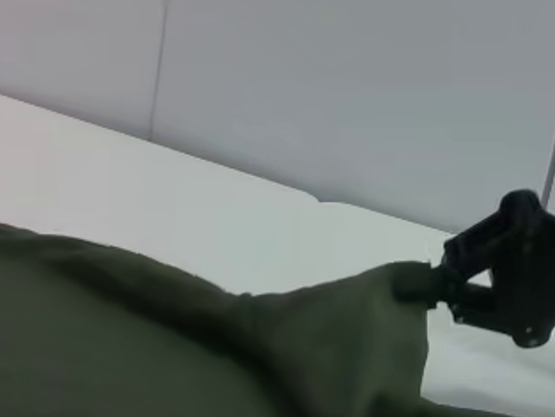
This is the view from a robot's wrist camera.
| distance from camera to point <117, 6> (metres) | 1.006 |
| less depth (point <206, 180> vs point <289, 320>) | point <289, 320> |
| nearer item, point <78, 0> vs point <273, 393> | point <273, 393> |
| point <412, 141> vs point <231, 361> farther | point <412, 141> |
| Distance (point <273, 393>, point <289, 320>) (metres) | 0.048 |
